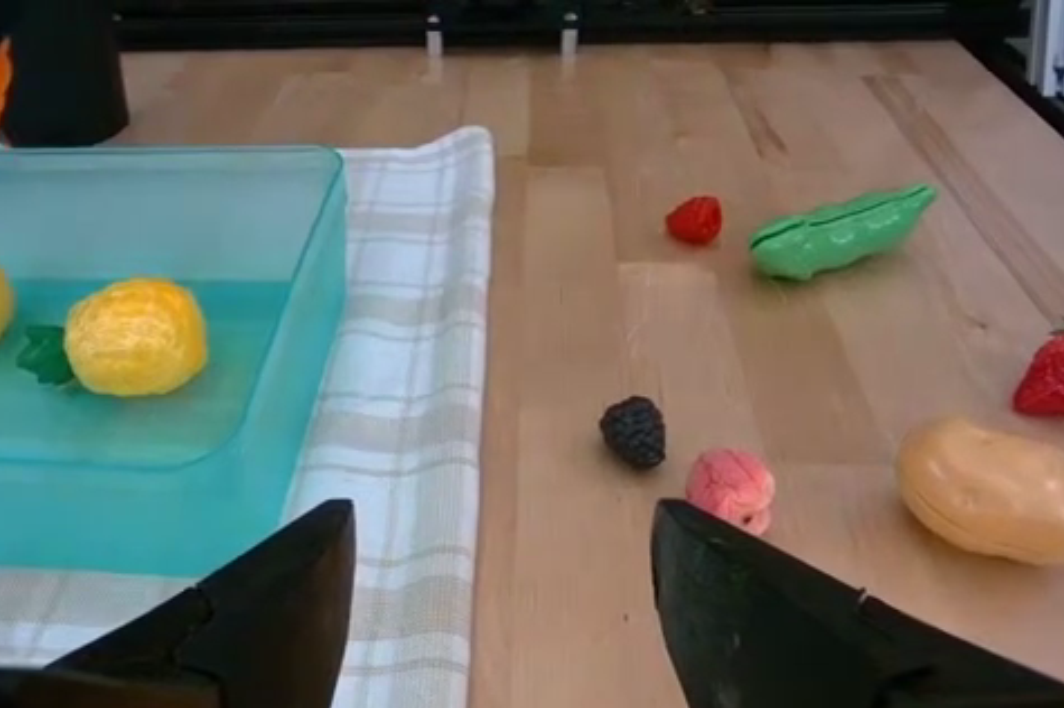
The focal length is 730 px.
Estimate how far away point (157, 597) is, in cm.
24.0
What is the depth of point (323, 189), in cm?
32.4
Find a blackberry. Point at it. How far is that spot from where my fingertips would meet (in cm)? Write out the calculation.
Where the fingertips would meet: at (508, 538), depth ≈ 11.0 cm
Blackberry: at (630, 424), depth ≈ 26.4 cm
Forward = object depth - fingertip depth = 26.4 - 11.0 = 15.4 cm
Right of the fingertips ≈ 5.9 cm
Down from the fingertips ≈ -1.4 cm
Total distance = √(forward² + right² + down²) = √(15.4² + 5.9² + (-1.4)²) = 16.6 cm
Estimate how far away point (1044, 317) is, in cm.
32.4
